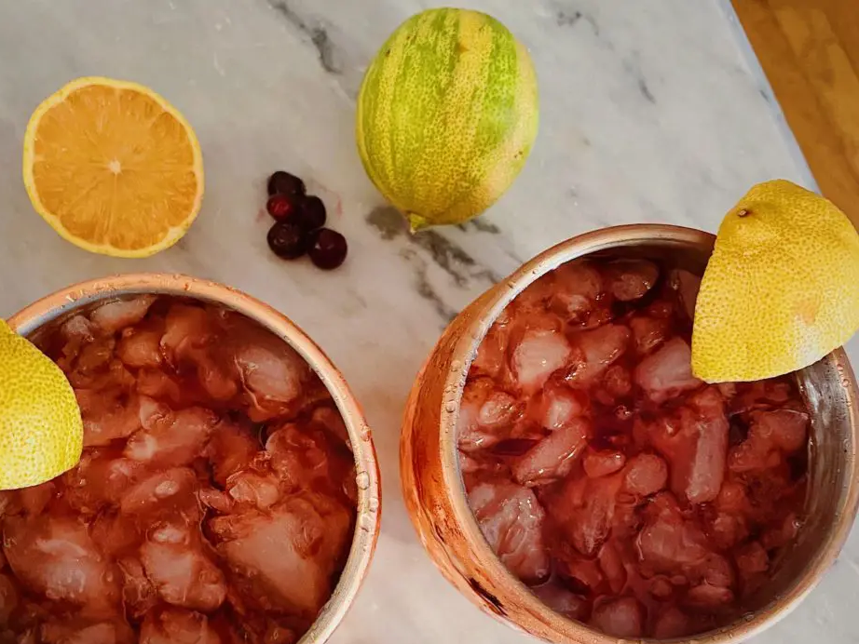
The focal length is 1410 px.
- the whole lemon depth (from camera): 14.0 inches.
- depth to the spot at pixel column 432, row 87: 14.0 inches.
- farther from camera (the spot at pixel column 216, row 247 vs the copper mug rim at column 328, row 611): The spot at pixel column 216, row 247.
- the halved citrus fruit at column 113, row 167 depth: 15.0 inches.
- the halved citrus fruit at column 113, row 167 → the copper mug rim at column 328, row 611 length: 5.5 inches.
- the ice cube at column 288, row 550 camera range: 13.4 inches.
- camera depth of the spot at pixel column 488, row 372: 13.6 inches.
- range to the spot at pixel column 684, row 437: 13.5 inches.
